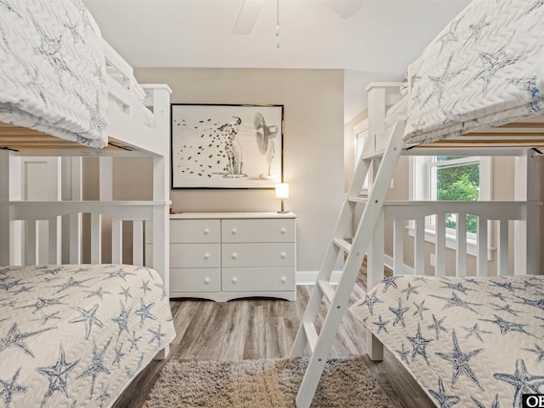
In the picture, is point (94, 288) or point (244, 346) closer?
point (94, 288)

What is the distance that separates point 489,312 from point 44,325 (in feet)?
4.44

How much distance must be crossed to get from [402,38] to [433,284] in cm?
238

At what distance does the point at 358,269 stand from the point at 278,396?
67 cm

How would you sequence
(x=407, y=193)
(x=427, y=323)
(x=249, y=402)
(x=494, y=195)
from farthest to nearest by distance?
(x=407, y=193)
(x=494, y=195)
(x=249, y=402)
(x=427, y=323)

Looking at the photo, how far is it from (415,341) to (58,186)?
2644 millimetres

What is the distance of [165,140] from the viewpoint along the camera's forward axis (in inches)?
80.8

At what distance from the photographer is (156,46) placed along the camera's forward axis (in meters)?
3.08

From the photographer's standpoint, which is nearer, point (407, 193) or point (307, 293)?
point (307, 293)

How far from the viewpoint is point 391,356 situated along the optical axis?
1.99 metres

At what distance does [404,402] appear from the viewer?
152 cm

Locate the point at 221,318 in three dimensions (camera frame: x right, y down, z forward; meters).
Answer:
(-0.38, 0.87, 2.57)

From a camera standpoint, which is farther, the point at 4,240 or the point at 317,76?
the point at 317,76

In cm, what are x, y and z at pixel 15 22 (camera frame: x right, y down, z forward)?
(-55, -39, 72)

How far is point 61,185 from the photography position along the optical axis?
268 cm

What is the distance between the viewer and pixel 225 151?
3.52m

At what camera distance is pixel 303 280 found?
363 cm

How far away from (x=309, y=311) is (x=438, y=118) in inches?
45.8

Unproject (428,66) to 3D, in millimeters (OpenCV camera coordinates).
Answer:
(542, -476, 1196)

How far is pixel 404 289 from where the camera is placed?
144 cm

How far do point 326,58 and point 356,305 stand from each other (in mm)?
2558

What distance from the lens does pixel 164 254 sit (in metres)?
1.98

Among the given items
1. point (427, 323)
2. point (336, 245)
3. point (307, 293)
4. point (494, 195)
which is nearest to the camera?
point (427, 323)
